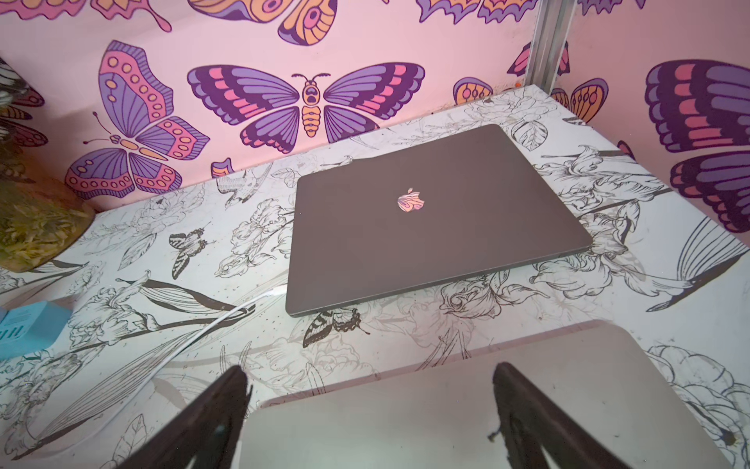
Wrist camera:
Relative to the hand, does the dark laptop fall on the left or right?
Right.
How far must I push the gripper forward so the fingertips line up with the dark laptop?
Approximately 218 mm.
